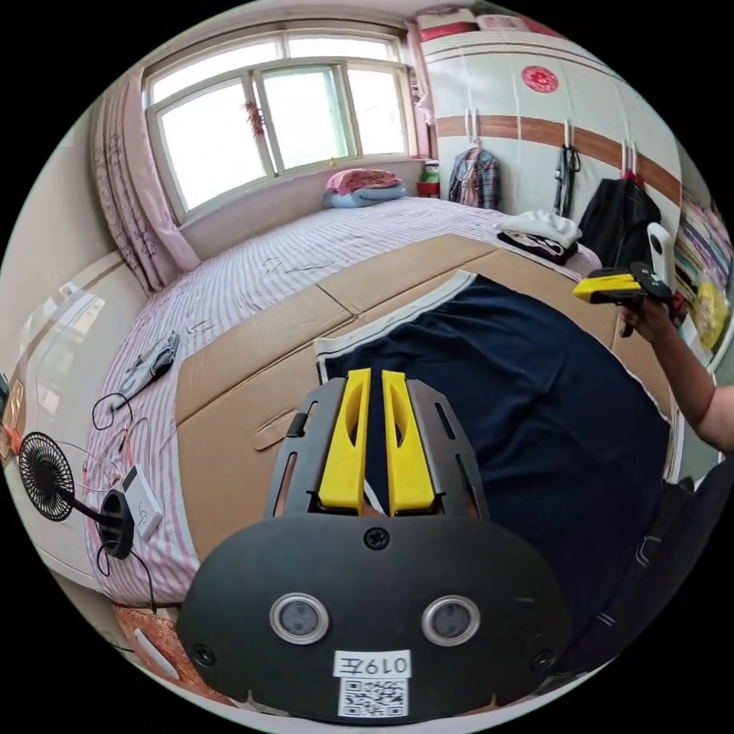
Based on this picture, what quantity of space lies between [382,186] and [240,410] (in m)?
2.649

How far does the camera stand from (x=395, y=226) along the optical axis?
1290mm

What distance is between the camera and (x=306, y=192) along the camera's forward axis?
2.039m

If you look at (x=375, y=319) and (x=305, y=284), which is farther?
(x=305, y=284)

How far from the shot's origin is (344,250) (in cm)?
112.3

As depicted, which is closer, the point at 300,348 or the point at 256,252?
the point at 300,348

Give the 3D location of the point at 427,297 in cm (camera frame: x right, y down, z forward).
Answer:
(17.5, -22.7, 61.9)

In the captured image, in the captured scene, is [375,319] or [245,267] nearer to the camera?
[375,319]

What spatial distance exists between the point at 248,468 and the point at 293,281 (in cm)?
85.8

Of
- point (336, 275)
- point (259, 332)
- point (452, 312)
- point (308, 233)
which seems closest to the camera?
point (452, 312)

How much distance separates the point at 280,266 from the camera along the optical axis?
3.712ft

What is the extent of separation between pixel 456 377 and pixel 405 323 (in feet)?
0.619

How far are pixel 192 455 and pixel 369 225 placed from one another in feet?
5.563

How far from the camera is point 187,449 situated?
1.383 feet

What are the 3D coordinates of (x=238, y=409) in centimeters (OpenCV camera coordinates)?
(-33.1, 9.3, 47.9)

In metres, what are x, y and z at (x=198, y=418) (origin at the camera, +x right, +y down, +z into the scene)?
(-0.479, 0.129, 0.478)

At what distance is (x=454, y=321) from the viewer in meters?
0.526

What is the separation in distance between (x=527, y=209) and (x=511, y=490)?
9.703 ft

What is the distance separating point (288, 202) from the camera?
6.621 feet

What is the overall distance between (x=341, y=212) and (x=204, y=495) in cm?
250.0

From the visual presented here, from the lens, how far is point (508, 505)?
0.868 feet

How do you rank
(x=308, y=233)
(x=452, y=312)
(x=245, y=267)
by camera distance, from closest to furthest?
1. (x=452, y=312)
2. (x=245, y=267)
3. (x=308, y=233)

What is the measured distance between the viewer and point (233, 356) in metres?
0.611
